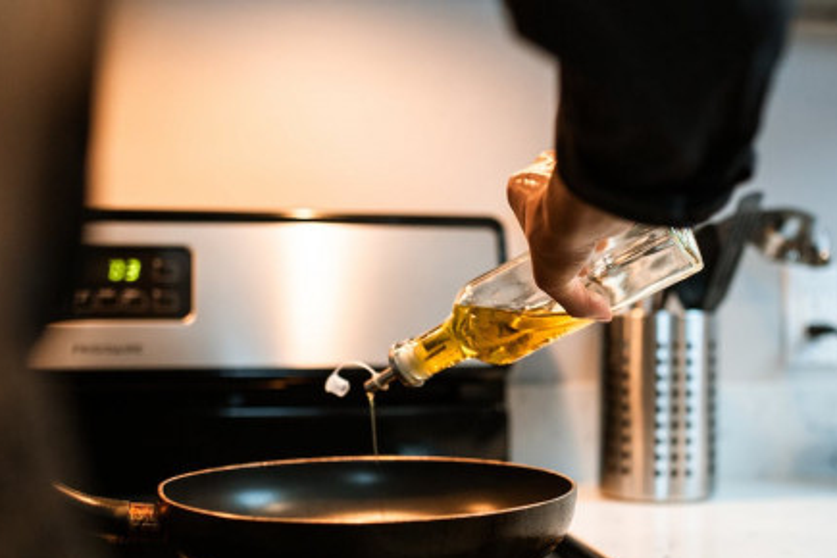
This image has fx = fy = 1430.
Q1. How wide does the metal utensil container measure (centimeters)? Leave out the unit.
A1. 10.5

Q2. The glass bottle near (532, 312) and the black frying pan near (356, 522): which one is nearer to the camera?
A2. black frying pan

Q3. 10cm of clearance, enough for the glass bottle near (532, 312)?
A3. Yes

